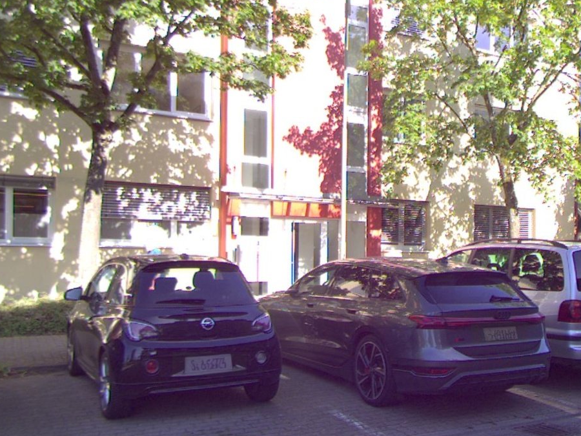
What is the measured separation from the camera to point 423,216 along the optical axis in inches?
823

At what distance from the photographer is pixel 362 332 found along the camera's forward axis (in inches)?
264

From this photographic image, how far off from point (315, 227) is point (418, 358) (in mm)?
15089

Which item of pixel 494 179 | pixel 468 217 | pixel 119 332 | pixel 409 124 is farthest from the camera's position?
pixel 468 217

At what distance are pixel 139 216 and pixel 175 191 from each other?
1136mm

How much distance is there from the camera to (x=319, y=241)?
18.7 meters

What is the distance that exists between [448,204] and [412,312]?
623 inches

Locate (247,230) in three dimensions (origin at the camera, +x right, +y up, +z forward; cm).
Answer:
(-129, -40, 1982)

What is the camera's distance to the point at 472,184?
70.9 feet

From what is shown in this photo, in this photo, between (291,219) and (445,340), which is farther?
(291,219)

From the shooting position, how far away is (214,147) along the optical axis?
17.8 metres

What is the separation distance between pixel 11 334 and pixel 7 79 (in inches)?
160

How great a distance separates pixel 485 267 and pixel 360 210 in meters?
12.6

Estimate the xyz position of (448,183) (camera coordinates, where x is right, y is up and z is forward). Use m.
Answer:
(5.39, 1.11, 21.22)

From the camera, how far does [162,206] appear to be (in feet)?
56.9

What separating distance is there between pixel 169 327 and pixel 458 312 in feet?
8.85

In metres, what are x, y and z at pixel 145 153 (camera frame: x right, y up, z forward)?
(-3.69, 1.59, 17.04)

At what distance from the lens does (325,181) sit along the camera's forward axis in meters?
18.6

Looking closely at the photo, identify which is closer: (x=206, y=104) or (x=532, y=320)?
(x=532, y=320)

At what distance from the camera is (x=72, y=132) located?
16.3 m

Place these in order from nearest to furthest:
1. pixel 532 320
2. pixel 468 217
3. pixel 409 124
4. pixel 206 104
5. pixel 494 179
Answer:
pixel 532 320, pixel 409 124, pixel 206 104, pixel 494 179, pixel 468 217

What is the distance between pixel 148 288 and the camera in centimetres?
586
